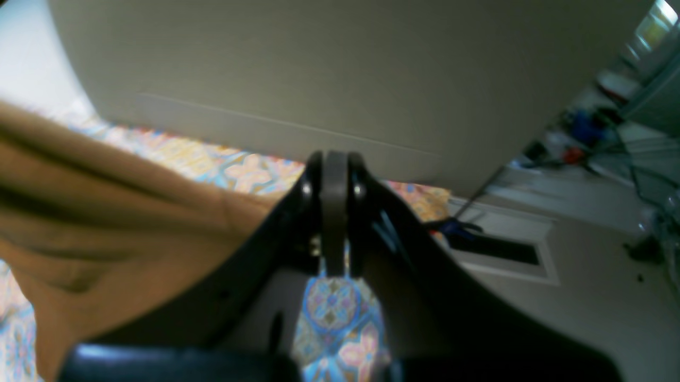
Order point 572,172 and point 606,298 by distance to the camera: which is closest?
point 606,298

depth from camera for point 458,184
Measure in centimetres. Just the number.
54.2

If I drew a straight line from point 458,184 to point 536,269, how long would it be? Measure in centimetres. Just the number.
21.6

What's farther from the viewpoint: point 119,119 or point 207,288?
point 119,119

Work out how far point 572,172 is from point 606,298. Measure in centimetres. Just the number.
33.7

Could you estimate how far point 536,269 is from the camera? Measure in centimetres. Just the number.
54.1

